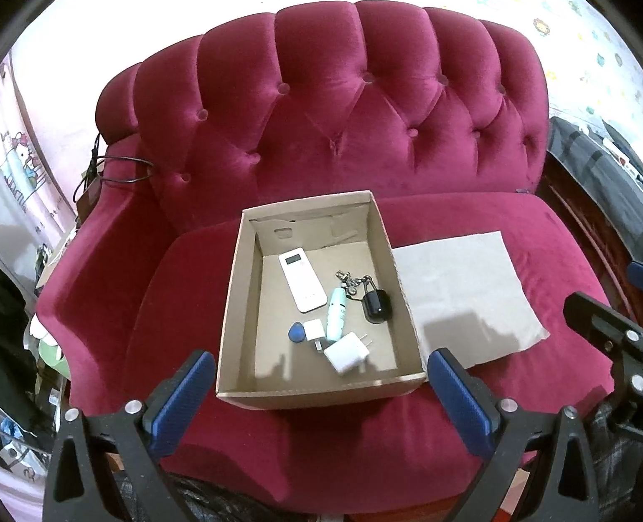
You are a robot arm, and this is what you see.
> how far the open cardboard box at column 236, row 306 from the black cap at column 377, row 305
About 194 millimetres, straight-line.
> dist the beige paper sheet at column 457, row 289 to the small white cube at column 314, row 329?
It comes to 246 millimetres.
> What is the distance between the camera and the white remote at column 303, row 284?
Roughly 409 millimetres.
